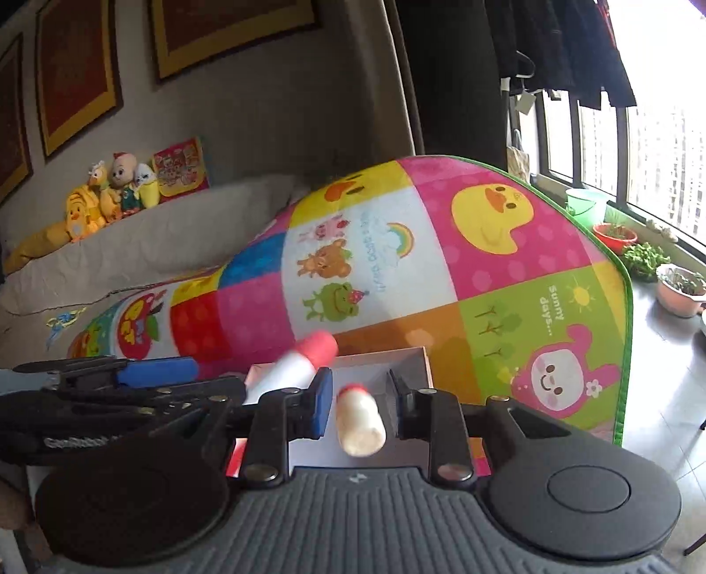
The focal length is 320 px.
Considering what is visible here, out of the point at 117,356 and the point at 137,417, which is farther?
the point at 117,356

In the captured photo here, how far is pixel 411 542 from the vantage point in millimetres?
40

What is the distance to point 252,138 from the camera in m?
1.066

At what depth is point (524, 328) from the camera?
0.343 metres

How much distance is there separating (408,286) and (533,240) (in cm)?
17.3

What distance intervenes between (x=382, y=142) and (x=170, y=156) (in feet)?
3.103

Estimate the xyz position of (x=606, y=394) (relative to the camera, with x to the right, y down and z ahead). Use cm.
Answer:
(29.0, 11.5, 29.0)

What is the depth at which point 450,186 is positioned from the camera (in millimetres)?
436

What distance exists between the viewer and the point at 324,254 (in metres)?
0.413

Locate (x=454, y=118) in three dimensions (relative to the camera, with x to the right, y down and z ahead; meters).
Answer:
(0.251, -0.458, 0.736)

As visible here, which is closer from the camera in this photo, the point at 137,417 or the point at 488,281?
the point at 137,417

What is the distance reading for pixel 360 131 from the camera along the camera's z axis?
1.020 metres

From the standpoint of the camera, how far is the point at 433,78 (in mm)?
687

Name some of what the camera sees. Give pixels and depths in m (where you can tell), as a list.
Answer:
- rocket [299,361]
- red cap [355,387]
- pink box [384,358]: 0.341 m

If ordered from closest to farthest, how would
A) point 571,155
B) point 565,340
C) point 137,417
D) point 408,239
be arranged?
point 137,417, point 565,340, point 408,239, point 571,155

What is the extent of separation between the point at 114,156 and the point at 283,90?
0.796 m

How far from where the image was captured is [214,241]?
3.291 feet

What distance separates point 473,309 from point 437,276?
0.057m
